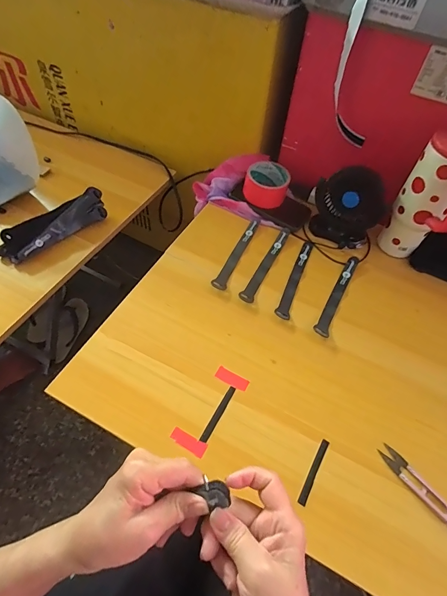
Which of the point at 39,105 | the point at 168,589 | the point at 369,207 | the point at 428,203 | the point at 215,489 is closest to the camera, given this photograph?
the point at 215,489

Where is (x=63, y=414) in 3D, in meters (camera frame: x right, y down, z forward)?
(-0.462, 0.338, 0.987)

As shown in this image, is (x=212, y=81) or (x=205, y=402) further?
(x=212, y=81)

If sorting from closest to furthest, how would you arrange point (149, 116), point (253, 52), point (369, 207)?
point (369, 207), point (253, 52), point (149, 116)

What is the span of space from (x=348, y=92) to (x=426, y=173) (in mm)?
184

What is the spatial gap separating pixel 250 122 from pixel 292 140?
235mm

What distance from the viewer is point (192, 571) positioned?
0.43 meters

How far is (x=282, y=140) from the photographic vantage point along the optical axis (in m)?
0.71

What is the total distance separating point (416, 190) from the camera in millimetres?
548

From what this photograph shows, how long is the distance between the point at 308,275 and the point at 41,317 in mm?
973

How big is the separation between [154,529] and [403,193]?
594 mm

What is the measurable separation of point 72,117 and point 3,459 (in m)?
0.96

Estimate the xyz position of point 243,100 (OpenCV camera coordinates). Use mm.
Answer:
(51, -493, 853)

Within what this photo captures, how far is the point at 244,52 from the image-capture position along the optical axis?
0.80m

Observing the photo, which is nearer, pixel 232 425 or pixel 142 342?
pixel 232 425

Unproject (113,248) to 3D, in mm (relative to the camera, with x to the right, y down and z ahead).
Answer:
(-396, -180, 1233)

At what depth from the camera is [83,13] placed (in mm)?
738

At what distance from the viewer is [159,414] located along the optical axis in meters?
0.46

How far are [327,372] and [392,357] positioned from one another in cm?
10.5

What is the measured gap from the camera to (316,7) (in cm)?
51.6

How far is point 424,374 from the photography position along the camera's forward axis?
1.655ft

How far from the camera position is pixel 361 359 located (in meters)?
0.52

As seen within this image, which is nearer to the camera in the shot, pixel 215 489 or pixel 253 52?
pixel 215 489
